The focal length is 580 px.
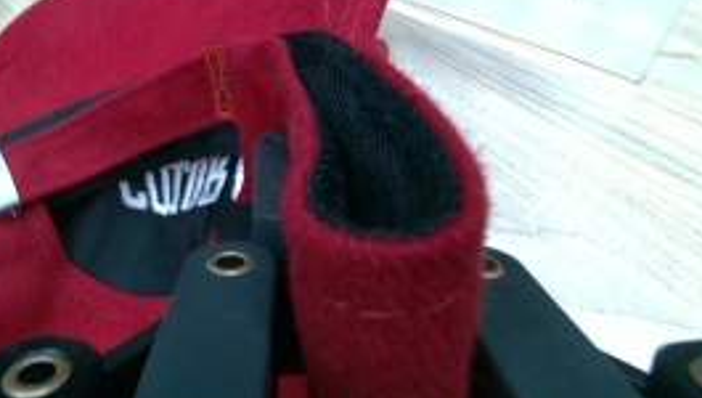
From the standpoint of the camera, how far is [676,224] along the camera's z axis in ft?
0.651

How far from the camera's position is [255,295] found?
0.239 feet

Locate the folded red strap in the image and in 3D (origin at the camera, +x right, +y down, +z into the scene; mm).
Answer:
(382, 274), at (3, 7, 56)

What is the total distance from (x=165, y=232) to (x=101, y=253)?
2.2 cm

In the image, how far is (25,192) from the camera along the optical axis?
163mm

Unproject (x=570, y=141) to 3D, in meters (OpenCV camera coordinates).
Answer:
(0.077, -0.021, 0.215)

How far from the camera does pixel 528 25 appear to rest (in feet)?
0.764

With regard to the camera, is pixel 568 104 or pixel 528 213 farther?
pixel 568 104

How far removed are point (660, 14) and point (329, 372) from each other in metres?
0.190

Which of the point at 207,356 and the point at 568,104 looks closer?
the point at 207,356

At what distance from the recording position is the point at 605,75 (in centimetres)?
23.1

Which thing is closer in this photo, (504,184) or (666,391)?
(666,391)

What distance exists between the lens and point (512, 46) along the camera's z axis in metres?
0.240

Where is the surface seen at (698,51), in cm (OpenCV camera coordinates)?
(13.2, -5.7, 23.6)

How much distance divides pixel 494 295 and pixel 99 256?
0.436ft

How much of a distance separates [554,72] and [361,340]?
0.650ft

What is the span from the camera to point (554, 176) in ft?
0.683

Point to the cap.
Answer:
(109, 62)

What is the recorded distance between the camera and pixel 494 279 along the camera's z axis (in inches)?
3.26
